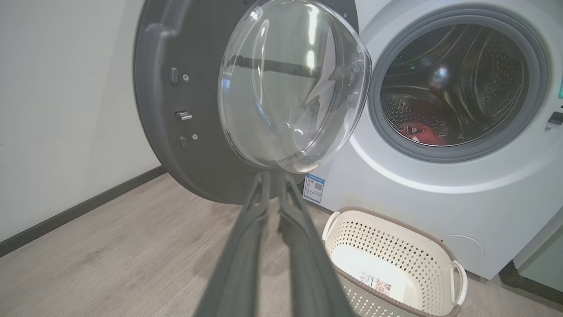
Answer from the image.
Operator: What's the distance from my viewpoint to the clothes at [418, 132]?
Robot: Approx. 67.3 centimetres.
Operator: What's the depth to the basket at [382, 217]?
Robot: Approx. 60.1 centimetres.
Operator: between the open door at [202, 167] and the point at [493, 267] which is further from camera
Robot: The point at [493, 267].
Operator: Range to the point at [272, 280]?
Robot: Approx. 59.0 centimetres.
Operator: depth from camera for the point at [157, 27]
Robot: Approx. 21.6 centimetres.
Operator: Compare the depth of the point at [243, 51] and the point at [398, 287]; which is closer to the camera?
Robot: The point at [243, 51].
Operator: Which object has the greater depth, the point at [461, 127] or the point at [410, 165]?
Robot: The point at [461, 127].
